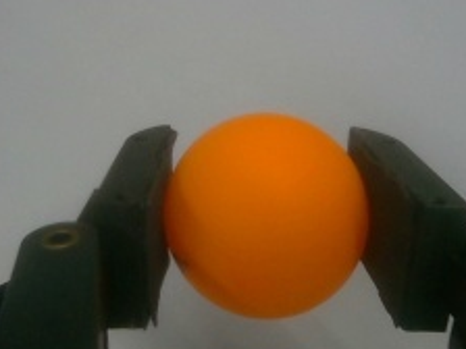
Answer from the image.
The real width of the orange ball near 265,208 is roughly 0.036 metres.
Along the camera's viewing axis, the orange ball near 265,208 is 0.071 metres out.
